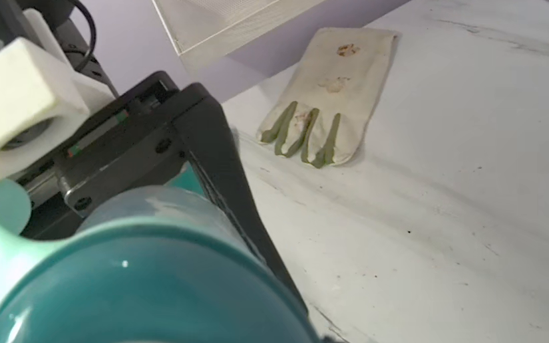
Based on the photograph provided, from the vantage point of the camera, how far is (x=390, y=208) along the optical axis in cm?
57.0

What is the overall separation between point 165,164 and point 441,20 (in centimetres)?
65.3

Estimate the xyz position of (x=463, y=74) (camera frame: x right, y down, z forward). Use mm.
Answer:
(230, -123, 660)

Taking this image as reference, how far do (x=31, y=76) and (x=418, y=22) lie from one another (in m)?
0.723

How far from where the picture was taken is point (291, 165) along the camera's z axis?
641 mm

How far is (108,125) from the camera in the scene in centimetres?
17.2

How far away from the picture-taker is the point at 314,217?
0.587m

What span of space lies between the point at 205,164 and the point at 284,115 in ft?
1.723

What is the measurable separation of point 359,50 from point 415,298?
358mm

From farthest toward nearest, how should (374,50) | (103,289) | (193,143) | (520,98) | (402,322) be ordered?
(374,50) > (520,98) > (402,322) > (193,143) > (103,289)

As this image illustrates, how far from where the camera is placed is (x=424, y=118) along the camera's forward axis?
24.95 inches

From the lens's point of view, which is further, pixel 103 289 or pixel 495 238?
pixel 495 238

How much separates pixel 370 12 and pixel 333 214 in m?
0.384

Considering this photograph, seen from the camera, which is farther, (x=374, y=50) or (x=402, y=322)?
(x=374, y=50)

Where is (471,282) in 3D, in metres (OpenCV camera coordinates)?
(0.172, 0.093, 0.506)

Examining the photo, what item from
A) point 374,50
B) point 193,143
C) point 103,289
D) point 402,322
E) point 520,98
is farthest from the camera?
point 374,50

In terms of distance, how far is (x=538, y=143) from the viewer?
578 millimetres

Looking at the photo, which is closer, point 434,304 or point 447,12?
point 434,304

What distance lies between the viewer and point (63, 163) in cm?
16.3

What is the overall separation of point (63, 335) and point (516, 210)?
1.775 ft

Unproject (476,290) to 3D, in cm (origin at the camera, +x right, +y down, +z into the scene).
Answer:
(17.4, 9.9, 50.2)

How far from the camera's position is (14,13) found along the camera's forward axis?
3.91 inches

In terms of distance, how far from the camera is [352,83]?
0.690m
